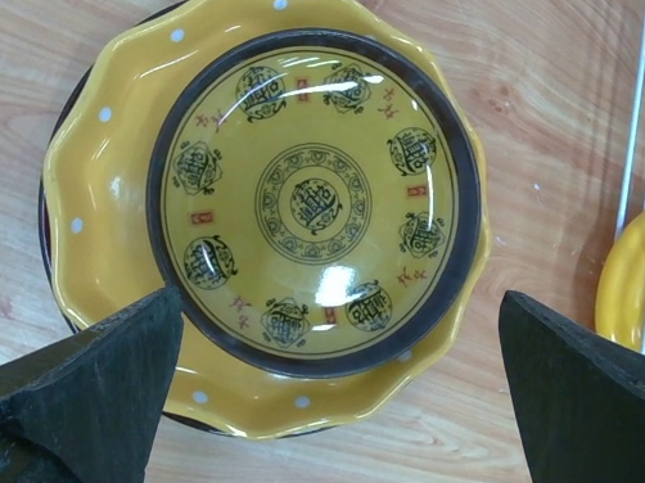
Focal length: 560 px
Distance from the claw tips to the yellow bowl at (628, 265) is estimated at 0.211m.
In this image, the yellow patterned plate at (265, 181) sits on the gripper's left.
Moving straight along its axis, the tool tip reaches the level of the yellow patterned plate at (265, 181) after 0.092m.
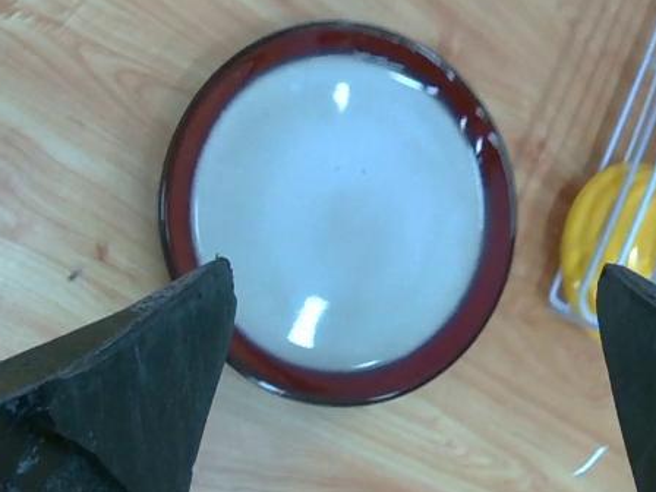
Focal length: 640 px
Distance from the claw tips to the dark-red-rimmed plate at (338, 177) is estimated at 0.204m.
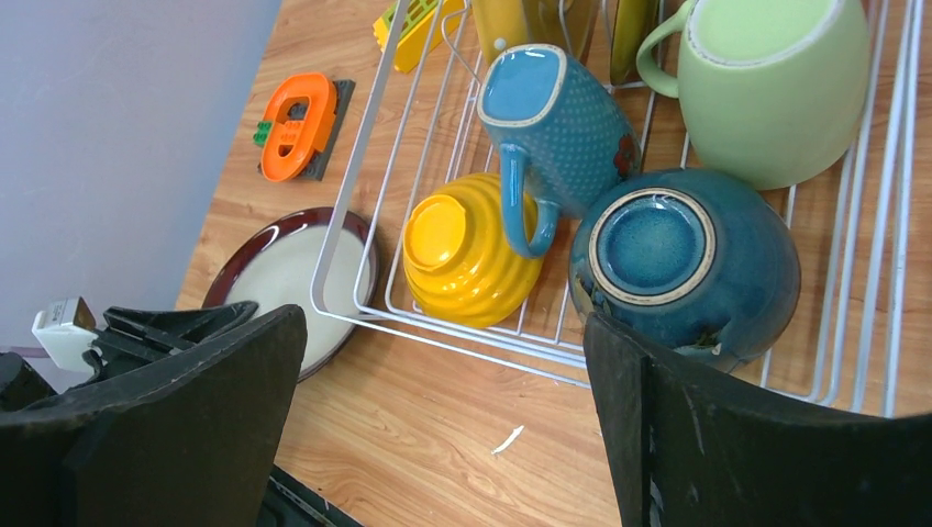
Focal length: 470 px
Distance from the claw tips to the plate at (266, 273) is estimated at 0.443m.
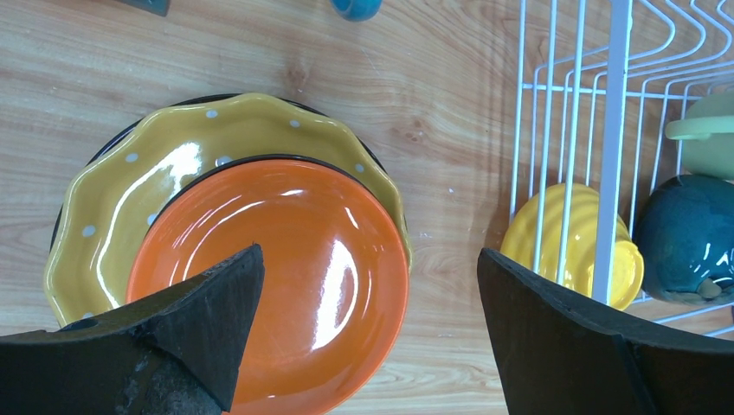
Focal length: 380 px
Distance from the claw tips to the yellow bowl at (518, 244) is estimated at 0.164m.
